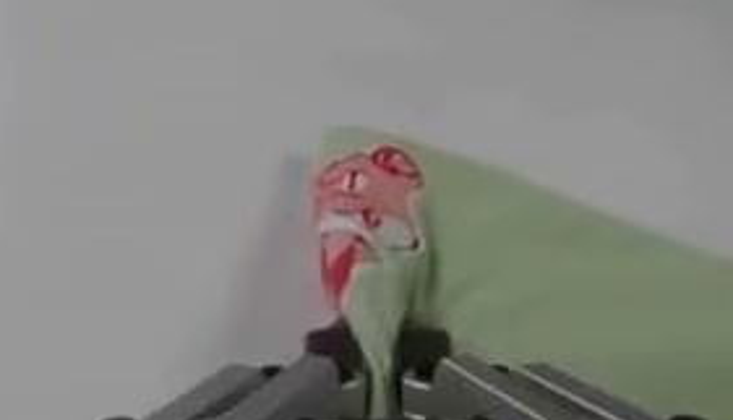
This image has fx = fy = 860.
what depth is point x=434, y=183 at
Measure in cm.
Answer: 29.2
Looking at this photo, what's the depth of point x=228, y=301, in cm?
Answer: 24.2
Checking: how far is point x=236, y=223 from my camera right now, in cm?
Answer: 26.8
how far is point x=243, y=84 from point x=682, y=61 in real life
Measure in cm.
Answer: 23.5
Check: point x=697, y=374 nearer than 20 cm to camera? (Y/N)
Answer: N
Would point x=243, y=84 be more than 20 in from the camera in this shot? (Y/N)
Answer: N
